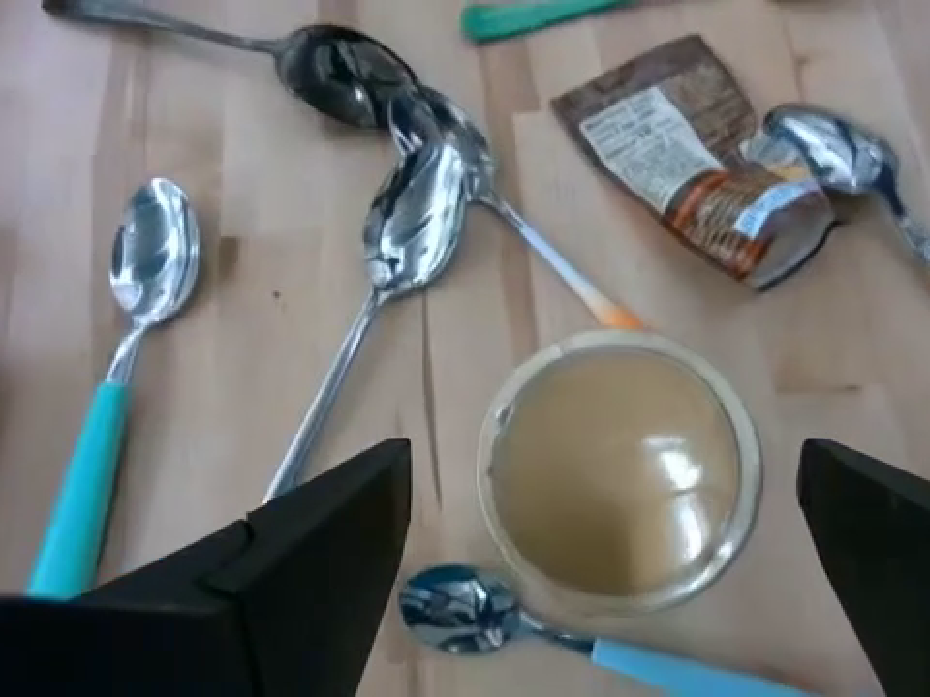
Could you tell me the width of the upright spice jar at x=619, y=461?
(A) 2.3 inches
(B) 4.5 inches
(A)

